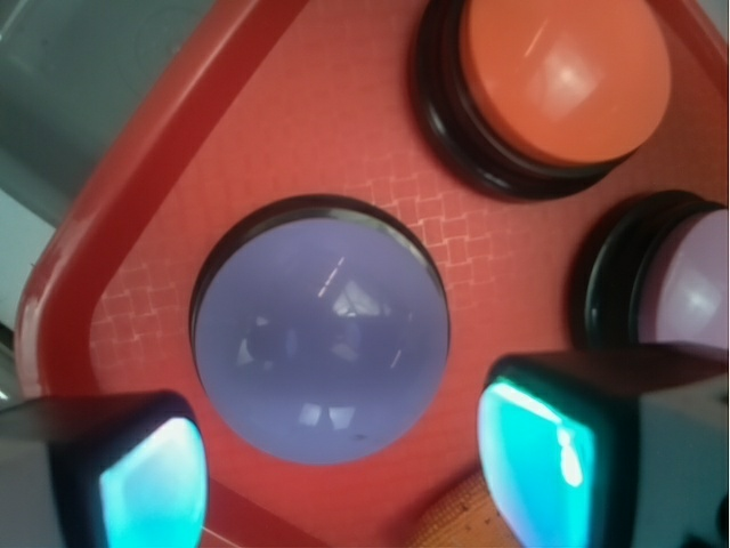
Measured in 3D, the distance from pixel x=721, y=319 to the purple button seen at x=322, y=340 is 5 inches.
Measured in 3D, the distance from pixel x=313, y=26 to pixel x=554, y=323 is 5 inches.
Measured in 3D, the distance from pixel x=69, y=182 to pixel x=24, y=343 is 2 inches.
